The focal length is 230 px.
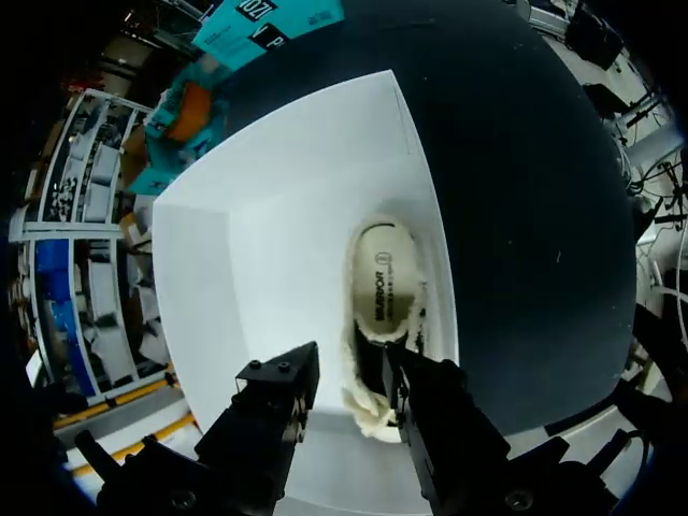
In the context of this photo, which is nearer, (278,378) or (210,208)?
(278,378)

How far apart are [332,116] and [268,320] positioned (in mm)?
272

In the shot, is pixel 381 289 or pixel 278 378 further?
pixel 381 289

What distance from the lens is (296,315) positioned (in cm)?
29.2

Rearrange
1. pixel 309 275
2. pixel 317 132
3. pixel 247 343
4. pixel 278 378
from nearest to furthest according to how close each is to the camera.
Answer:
pixel 278 378
pixel 317 132
pixel 309 275
pixel 247 343

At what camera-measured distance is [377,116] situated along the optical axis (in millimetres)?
157

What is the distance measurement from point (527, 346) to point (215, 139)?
1868mm

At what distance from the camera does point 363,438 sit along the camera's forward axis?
26.1 centimetres

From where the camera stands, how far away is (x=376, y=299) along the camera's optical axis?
0.759 feet

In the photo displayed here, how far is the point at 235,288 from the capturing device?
1.067 ft

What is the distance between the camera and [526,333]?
0.664ft

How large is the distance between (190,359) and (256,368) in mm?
231

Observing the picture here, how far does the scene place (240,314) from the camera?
0.33m

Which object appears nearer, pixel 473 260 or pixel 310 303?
pixel 473 260

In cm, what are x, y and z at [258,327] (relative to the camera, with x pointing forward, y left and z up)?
(31.3, 13.8, -9.5)

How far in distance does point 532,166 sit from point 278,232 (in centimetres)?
34.4

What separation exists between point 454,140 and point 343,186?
5.87 inches

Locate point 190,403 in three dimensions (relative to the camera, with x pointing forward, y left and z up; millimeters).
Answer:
(195, 205, -179)

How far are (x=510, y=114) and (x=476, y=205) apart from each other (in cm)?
15.0

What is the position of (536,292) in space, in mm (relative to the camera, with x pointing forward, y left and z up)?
(198, -218, -34)

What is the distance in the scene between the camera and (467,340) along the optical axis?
0.23 metres

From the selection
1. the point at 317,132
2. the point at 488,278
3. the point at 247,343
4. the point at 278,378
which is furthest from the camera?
the point at 247,343

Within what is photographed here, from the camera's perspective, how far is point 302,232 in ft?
0.93
